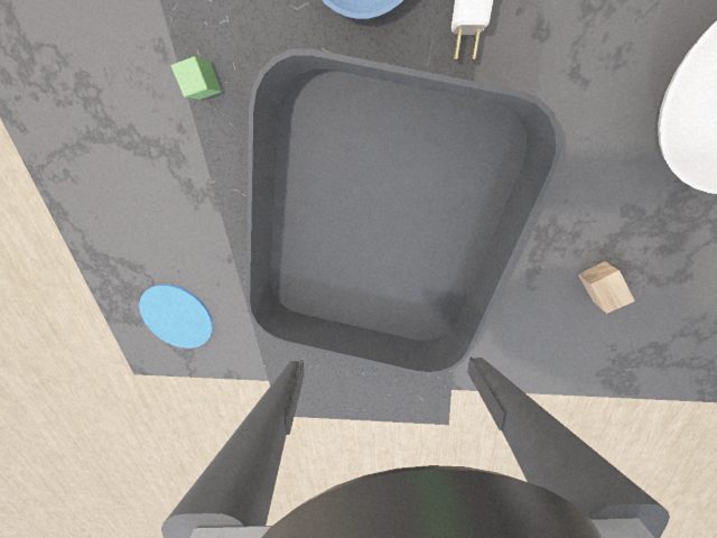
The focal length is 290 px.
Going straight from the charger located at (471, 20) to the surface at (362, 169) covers 12.7 centimeters.
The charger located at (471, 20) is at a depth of 19.7 centimeters.
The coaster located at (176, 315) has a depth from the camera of 37.6 centimeters.
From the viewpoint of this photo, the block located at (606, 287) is 27.3 centimeters away.
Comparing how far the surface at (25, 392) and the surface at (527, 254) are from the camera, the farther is the surface at (25, 392).
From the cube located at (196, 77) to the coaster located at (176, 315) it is 27.6 centimeters.
